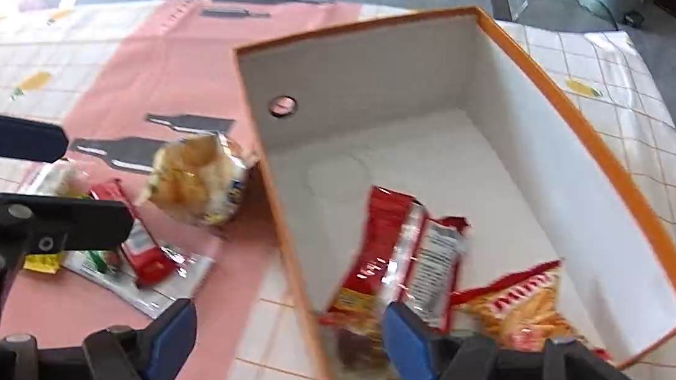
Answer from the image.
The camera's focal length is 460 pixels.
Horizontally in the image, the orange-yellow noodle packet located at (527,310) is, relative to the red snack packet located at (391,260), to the right.
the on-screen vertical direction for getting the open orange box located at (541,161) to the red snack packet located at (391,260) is down
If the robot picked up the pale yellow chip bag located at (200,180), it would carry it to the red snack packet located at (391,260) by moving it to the right in the frame.
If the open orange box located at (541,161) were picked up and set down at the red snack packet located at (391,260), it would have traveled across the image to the left.
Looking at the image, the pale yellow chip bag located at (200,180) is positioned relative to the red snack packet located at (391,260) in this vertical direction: up.
